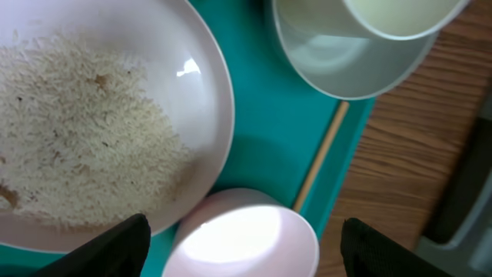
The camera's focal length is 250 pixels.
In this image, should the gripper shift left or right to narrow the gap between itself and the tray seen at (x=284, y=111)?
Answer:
Right
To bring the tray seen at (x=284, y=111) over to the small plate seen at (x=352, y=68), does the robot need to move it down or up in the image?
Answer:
Up
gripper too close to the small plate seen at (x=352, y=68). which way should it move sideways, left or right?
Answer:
Left
